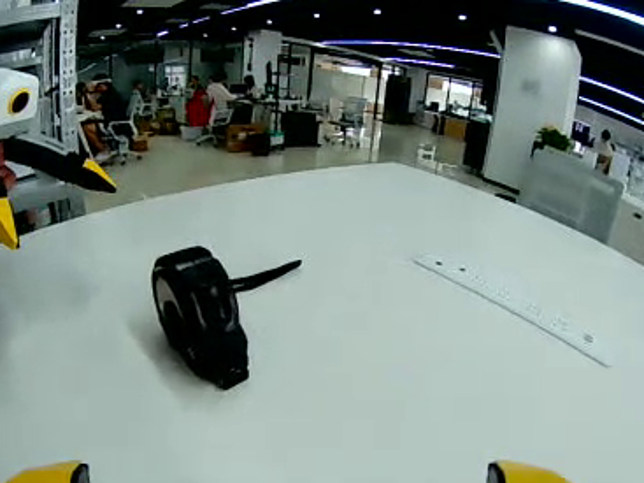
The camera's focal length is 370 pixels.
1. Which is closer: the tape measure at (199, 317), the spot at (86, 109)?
The tape measure at (199, 317) is closer.
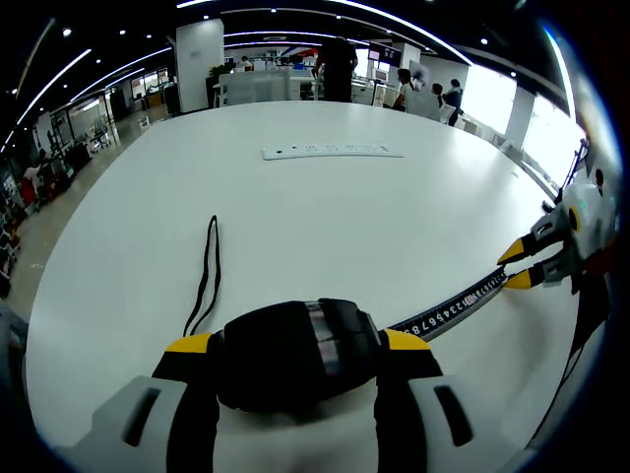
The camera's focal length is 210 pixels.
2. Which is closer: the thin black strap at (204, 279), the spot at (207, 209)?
The thin black strap at (204, 279) is closer.
